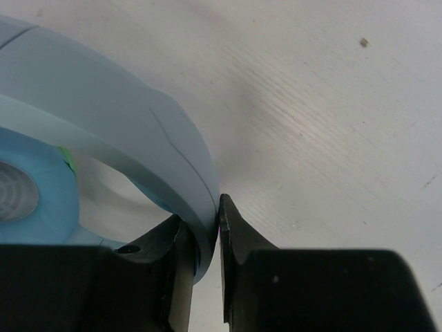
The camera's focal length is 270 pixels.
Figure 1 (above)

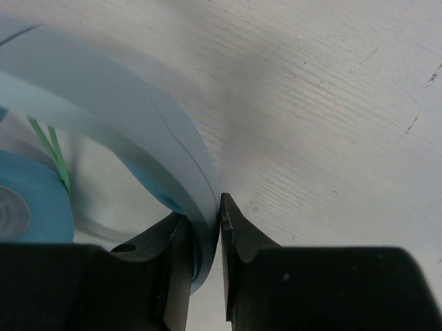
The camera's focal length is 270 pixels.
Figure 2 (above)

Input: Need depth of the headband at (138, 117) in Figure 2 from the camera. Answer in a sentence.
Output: The estimated depth of the headband at (138, 117) in Figure 2 from the camera is 3.2 in.
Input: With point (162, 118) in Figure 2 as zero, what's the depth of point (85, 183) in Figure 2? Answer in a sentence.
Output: Along the viewing axis, point (85, 183) in Figure 2 lies beyond point (162, 118) in Figure 2 by 4.6 in.
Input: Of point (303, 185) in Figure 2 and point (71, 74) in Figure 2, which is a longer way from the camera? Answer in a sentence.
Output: Looking at point (303, 185) in Figure 2 and point (71, 74) in Figure 2, the one further back is point (303, 185) in Figure 2.
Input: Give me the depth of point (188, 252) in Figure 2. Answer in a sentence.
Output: The z-distance from the camera to point (188, 252) in Figure 2 is 4.1 in.
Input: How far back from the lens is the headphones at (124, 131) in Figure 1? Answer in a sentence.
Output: Along the camera's viewing axis, the headphones at (124, 131) in Figure 1 is 3.0 in out.
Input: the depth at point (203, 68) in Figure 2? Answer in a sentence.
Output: The picture puts point (203, 68) in Figure 2 at a depth of 6.7 in.
